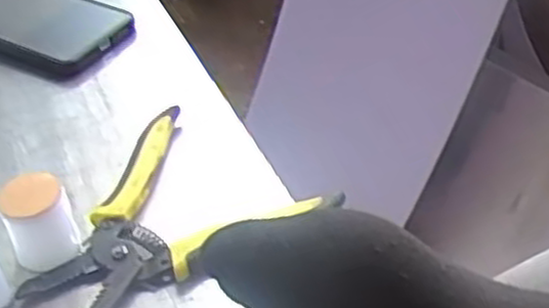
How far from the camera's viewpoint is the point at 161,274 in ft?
1.376

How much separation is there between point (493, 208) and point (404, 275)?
3.061ft

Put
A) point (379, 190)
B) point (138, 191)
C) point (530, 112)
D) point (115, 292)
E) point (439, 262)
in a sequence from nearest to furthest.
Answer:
1. point (439, 262)
2. point (115, 292)
3. point (138, 191)
4. point (530, 112)
5. point (379, 190)

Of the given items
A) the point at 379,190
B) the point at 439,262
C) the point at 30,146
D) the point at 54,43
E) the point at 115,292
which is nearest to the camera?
the point at 439,262

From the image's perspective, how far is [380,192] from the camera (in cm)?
219.9

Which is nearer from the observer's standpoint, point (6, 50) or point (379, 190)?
point (6, 50)

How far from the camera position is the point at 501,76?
1.255 meters

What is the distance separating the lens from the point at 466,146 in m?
1.271

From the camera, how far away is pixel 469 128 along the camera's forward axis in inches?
50.00

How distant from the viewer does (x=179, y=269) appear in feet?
1.368

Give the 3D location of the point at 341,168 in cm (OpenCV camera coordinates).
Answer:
(17.5, 3.7, 209.4)

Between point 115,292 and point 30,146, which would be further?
point 30,146

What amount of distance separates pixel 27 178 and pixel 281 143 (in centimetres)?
150.4

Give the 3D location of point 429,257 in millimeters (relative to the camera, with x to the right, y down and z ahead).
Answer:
(64, 43, 332)

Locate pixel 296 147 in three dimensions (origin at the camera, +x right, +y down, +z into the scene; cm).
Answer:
(5.4, -1.5, 195.6)

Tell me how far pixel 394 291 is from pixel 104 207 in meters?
0.193

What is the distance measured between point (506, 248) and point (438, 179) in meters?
0.147

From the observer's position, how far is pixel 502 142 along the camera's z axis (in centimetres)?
117.9

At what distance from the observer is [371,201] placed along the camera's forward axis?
221.3 centimetres

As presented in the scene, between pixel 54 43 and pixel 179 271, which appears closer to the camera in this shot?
pixel 179 271

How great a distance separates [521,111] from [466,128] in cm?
10.1

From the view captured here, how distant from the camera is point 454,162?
4.183 ft

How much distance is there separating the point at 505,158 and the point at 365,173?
98.8cm
